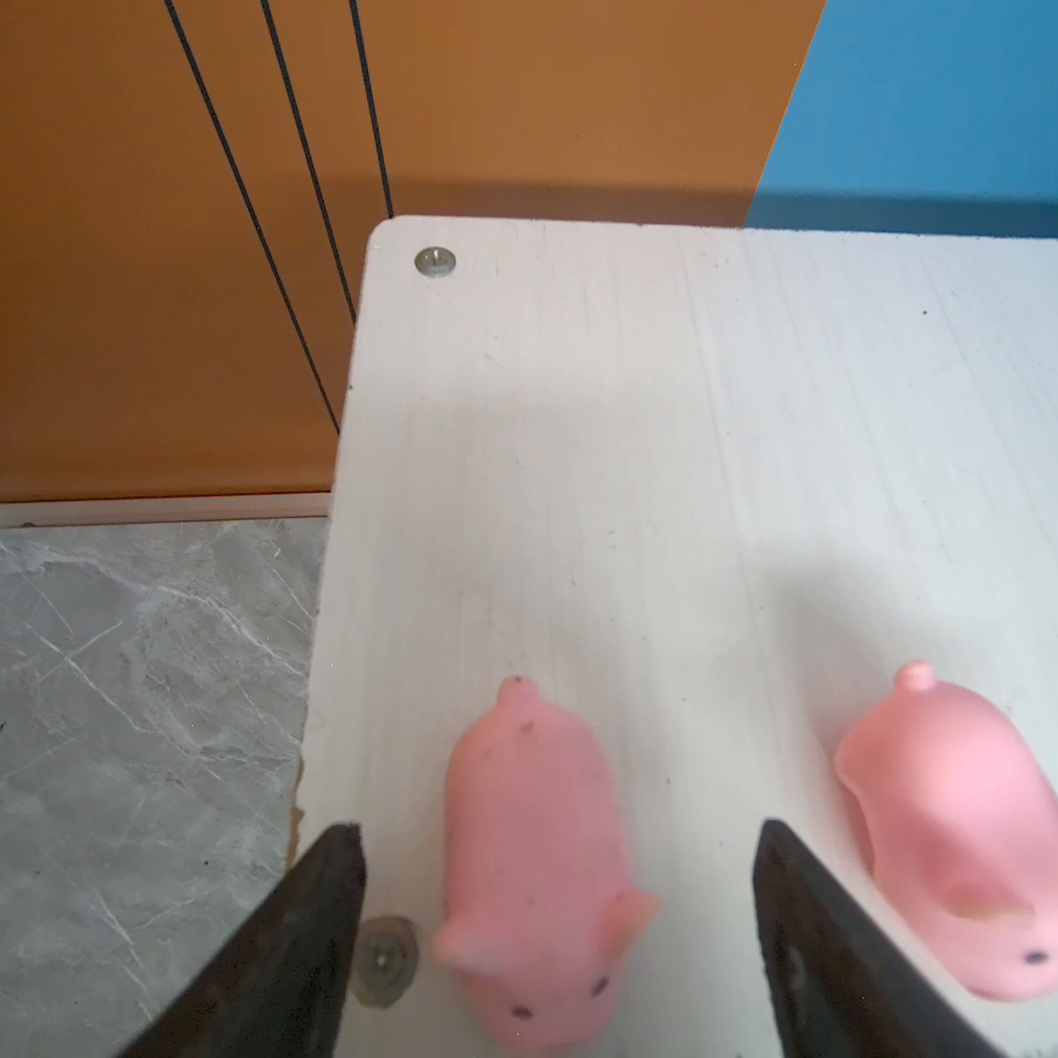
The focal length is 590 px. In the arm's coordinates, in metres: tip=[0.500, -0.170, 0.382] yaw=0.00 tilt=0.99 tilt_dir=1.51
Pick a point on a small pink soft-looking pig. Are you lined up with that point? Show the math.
Small pink soft-looking pig: at (551, 912)
Where the gripper would land if lowered vertically: (551, 859)
Error right in the picture ≈ 0.000 m
Error up in the picture ≈ -0.006 m
Picture right, in the arm's axes = (cos(yaw), sin(yaw)) = (cos(0.00), sin(0.00)) = (1.000, 0.000)
Picture up, in the arm's axes = (-sin(yaw), cos(yaw)) = (0.000, 1.000)
Move = error right · picture right + error up · picture up = 0.000 · (1.000, 0.000) + (-0.006) · (0.000, 1.000) = (0.000, -0.006) m
Target = tip + move = (0.500, -0.170) + (0.000, -0.006) = (0.500, -0.176) m
Distance to move = √(0.000² + (-0.006)²) = 0.006 m
Lined up (within 0.02 m)? 0.006 < 0.02, so yes
